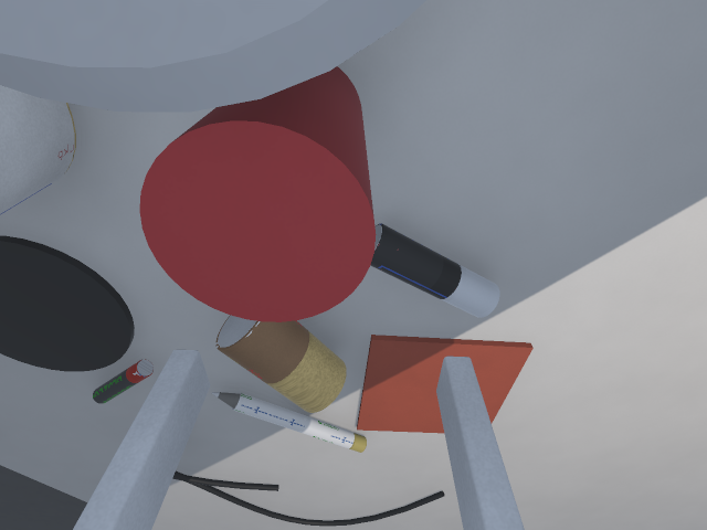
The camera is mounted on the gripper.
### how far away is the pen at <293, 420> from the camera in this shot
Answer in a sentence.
The pen at <293, 420> appears at a camera distance of 9.3 inches.

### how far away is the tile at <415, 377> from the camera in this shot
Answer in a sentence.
The tile at <415, 377> appears at a camera distance of 8.5 inches.

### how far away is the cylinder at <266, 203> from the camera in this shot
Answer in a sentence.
The cylinder at <266, 203> appears at a camera distance of 2.4 inches.

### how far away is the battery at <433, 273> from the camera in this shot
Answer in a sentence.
The battery at <433, 273> appears at a camera distance of 6.1 inches.

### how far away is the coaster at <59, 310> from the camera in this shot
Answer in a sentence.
The coaster at <59, 310> appears at a camera distance of 7.2 inches.

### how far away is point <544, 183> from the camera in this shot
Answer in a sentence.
Point <544, 183> appears at a camera distance of 5.9 inches.

